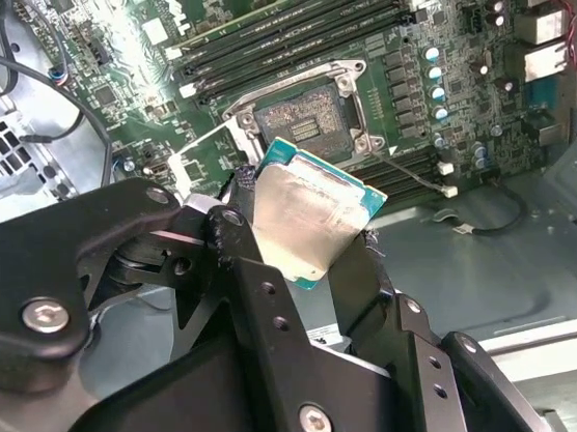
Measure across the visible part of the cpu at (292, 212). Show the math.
Physical size ≈ 4.0 cm
Edges: (254, 191), (348, 243)
Size in the image = √((348 − 254)² + (243 − 191)²) = 107 px
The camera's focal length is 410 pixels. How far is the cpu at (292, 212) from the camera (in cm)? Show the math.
Distance from the camera = focal length × physical size ÷ size in the image = 410 × 4.0 ÷ 107 = 15.3 cm
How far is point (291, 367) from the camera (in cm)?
7.0
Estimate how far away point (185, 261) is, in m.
0.11
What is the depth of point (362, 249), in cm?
14.4
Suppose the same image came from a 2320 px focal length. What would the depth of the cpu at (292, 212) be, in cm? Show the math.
Distance from the camera = focal length × physical size ÷ size in the image = 2320 × 4.0 ÷ 107 = 86.7 cm
